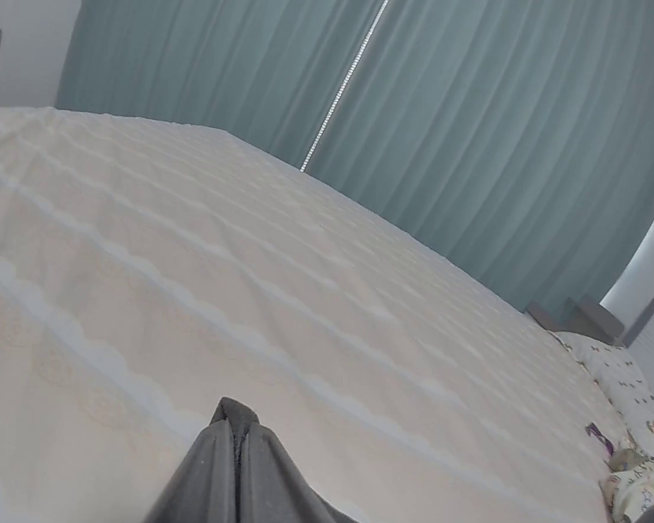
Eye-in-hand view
Operator: Compute the depth of the point at (443, 504) in camera coordinates.
Robot: Roughly 0.160 m.
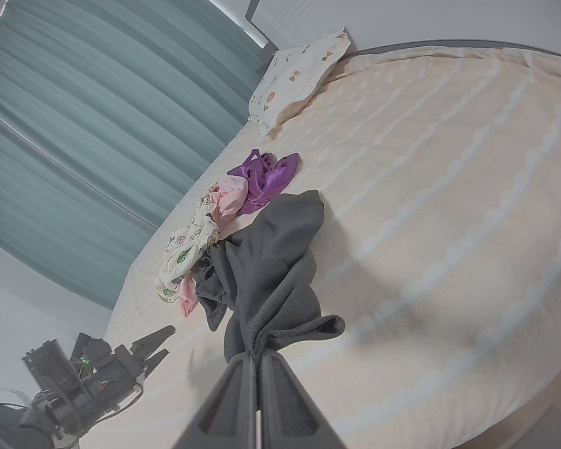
Operator: Compute the depth of the point at (96, 267) in camera coordinates.
Robot: Roughly 1.807 m.
